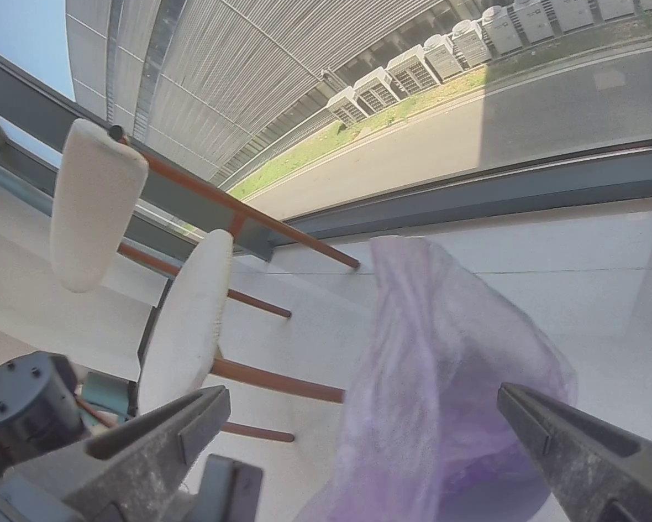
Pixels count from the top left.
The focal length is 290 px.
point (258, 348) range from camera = 44.1 inches
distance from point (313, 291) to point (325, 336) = 7.4 inches
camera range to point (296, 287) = 42.1 inches
